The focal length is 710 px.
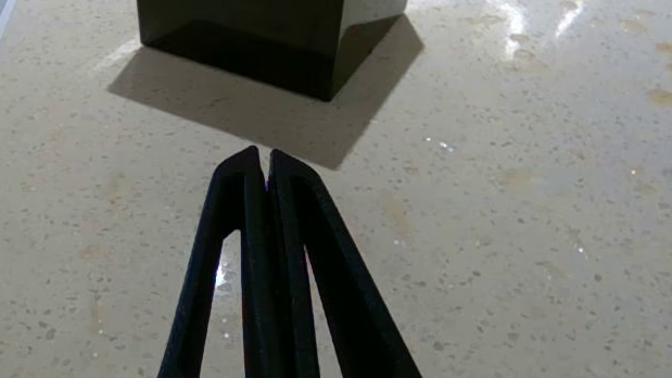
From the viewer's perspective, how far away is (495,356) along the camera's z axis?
29.4cm

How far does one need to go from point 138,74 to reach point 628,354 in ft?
0.98

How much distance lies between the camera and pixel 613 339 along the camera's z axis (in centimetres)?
30.9

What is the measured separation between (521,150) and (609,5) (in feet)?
0.66

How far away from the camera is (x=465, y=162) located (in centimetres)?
39.0

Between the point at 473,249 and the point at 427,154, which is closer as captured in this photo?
the point at 473,249

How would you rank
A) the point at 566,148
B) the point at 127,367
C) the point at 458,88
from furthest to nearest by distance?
the point at 458,88, the point at 566,148, the point at 127,367

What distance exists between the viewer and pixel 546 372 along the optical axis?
29.2 centimetres

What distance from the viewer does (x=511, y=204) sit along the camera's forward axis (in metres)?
0.37

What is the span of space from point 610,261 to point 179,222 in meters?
0.20

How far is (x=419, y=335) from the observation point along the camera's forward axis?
0.975 feet

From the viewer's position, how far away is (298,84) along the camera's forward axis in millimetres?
419

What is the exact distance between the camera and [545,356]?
298 mm

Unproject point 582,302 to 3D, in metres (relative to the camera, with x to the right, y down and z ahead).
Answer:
(0.102, 0.049, 0.323)

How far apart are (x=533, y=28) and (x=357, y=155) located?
0.20 metres

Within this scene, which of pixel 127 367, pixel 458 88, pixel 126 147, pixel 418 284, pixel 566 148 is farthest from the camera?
pixel 458 88

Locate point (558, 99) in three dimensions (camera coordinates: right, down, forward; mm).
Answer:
(126, -51, 445)

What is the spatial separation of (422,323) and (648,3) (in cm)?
36.2

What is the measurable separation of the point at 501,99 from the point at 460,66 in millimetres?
39

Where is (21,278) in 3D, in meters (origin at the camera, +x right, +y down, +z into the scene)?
(-0.139, 0.040, 0.292)

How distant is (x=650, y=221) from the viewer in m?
0.37

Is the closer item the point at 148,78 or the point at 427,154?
the point at 427,154

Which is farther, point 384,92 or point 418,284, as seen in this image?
point 384,92
